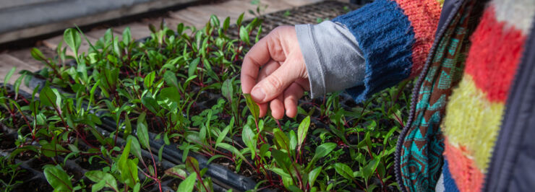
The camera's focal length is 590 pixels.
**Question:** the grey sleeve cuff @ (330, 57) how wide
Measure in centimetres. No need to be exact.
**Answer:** 7 cm

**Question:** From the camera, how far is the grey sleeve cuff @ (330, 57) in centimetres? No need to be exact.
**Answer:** 62 cm

